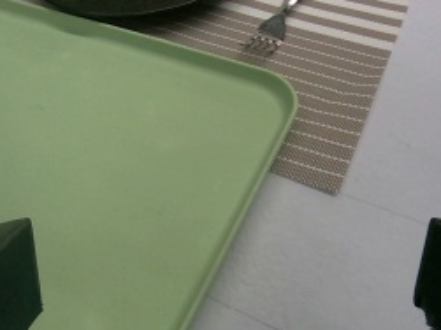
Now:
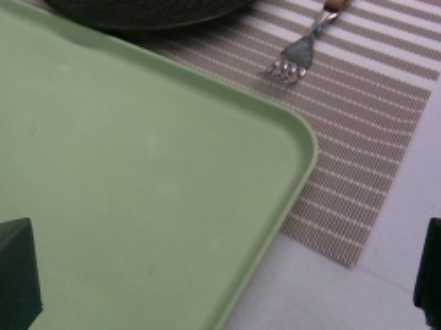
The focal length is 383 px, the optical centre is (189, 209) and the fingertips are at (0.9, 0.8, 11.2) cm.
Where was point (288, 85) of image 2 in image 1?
[266, 55]
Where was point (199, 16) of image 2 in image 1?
[182, 1]
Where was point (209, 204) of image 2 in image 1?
[206, 154]
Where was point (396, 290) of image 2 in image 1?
[376, 209]
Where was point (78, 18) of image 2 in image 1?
[72, 10]
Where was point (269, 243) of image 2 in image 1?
[261, 181]
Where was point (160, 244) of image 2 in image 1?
[166, 190]
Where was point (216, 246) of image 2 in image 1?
[216, 187]
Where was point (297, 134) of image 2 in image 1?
[279, 92]
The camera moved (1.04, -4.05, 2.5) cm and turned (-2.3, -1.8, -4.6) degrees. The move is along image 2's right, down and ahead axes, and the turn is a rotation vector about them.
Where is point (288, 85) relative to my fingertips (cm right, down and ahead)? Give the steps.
In image 1: (266, 55)
Lens distortion: small
With the camera's turn undone = (266, 55) rotated by (2.3, 1.8, 4.6) degrees = (293, 43)
Parallax in y = 43 - 85 = -42 px
Pixels from centre = 43 - 209 = -166 px
Depth = (focal length * move down - pixels from centre * move ahead) / parallax = (383 * (-4.05) - (-166) * 2.5) / (-42) = (-1551.15 - (-415)) / (-42) = -1136.15 / (-42) = 27.1 cm
Right of the camera = (x - centre x) * depth / focal length = (288 - 189) * 27.1 / 383 = 7.0 cm
Down from the camera = (y - centre y) * depth / focal length = (85 - 209) * 27.1 / 383 = -8.8 cm
From the fingertips = (right, down, depth) - fingertips = (7.0, -8.8, 27.1) - (0.9, 0.8, 11.2) = (6.1, -9.6, 15.9) cm
Between the fingers? no
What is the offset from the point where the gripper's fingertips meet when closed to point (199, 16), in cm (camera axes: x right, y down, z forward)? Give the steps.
In image 1: (182, 1)
Lens distortion: small
With the camera's turn undone = (182, 1) rotated by (2.3, 1.8, 4.6) degrees = (212, -19)
Parallax in y = -19 - 16 = -35 px
Pixels from centre = -19 - 209 = -228 px
Depth = (focal length * move down - pixels from centre * move ahead) / parallax = (383 * (-4.05) - (-228) * 2.5) / (-35) = (-1551.15 - (-570)) / (-35) = -981.15 / (-35) = 28.0 cm
Right of the camera ≈ 0.7 cm
Down from the camera ≈ -14.3 cm
From the fingertips = (right, down, depth) - fingertips = (0.7, -14.3, 28.0) - (0.9, 0.8, 11.2) = (-0.2, -15.1, 16.8) cm
Between the fingers? no
